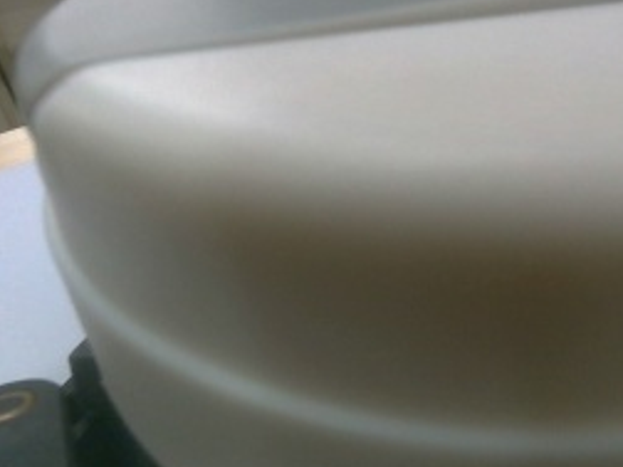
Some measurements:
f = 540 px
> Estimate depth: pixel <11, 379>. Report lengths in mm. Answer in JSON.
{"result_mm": 188}
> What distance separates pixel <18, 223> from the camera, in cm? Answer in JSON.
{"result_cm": 26.0}
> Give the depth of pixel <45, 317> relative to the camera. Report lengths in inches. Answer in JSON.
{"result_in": 8.2}
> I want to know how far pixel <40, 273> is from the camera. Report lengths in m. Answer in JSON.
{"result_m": 0.230}
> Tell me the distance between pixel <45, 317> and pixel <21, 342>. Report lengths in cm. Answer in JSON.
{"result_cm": 1.2}
